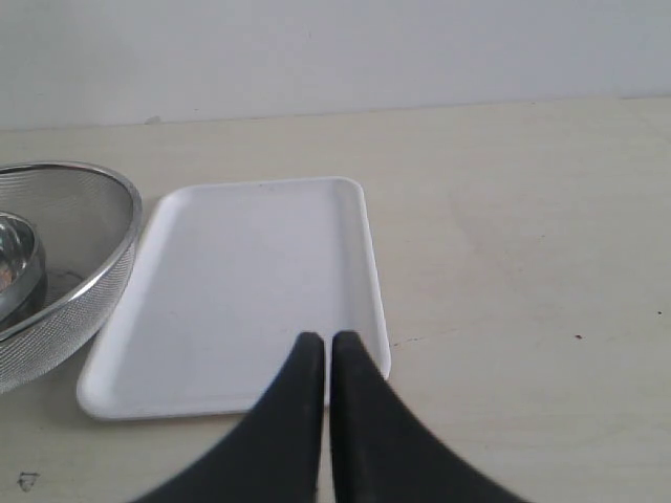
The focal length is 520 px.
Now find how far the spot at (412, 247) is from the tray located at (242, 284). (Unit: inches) The segment joining the tray located at (242, 284) and the spot at (412, 247) has a length of 5.6 in.
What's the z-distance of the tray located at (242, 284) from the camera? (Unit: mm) The depth of the tray located at (242, 284) is 404 mm.
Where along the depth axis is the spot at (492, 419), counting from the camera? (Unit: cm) From the viewpoint of this photo, the spot at (492, 419) is 29.8 cm away.
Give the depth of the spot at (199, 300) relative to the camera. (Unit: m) Measured from the camera, the spot at (199, 300) is 0.393 m away.
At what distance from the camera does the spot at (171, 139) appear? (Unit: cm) From the lens, the spot at (171, 139) is about 62.4 cm away.
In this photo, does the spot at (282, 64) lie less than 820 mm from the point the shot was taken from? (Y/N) Y.
